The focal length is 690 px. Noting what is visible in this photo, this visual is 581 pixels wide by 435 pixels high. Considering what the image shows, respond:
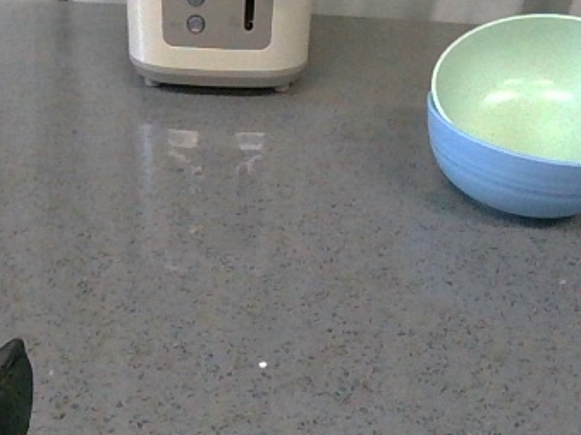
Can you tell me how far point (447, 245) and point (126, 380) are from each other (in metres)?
0.20

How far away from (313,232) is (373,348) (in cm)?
9.7

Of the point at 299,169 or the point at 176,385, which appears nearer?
the point at 176,385

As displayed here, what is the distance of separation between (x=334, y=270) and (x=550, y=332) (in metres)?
0.11

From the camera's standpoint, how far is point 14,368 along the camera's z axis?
0.09 meters

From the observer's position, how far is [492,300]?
359 millimetres

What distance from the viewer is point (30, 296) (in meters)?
0.33

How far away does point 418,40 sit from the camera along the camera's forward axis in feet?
2.40

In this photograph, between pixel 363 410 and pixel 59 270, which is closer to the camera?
pixel 363 410

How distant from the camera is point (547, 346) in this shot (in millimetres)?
332

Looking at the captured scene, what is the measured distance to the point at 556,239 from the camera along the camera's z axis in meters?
0.41

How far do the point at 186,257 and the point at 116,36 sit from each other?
15.45 inches

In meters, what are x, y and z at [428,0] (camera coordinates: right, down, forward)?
(0.155, -0.244, 0.784)

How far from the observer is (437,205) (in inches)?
17.16

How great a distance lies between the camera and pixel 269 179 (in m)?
0.45

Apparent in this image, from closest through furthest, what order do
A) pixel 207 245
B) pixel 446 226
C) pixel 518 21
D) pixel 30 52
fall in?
pixel 207 245, pixel 446 226, pixel 518 21, pixel 30 52

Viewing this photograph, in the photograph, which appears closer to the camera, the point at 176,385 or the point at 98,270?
the point at 176,385

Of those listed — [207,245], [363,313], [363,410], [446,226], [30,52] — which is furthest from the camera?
[30,52]

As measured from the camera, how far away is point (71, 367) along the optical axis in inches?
11.58

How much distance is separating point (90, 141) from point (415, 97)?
0.27 m

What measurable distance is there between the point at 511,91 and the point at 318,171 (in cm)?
13.9

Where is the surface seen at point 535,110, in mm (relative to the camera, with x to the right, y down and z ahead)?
(164, -71, 470)

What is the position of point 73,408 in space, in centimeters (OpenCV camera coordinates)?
(-8.9, 7.8, 27.5)
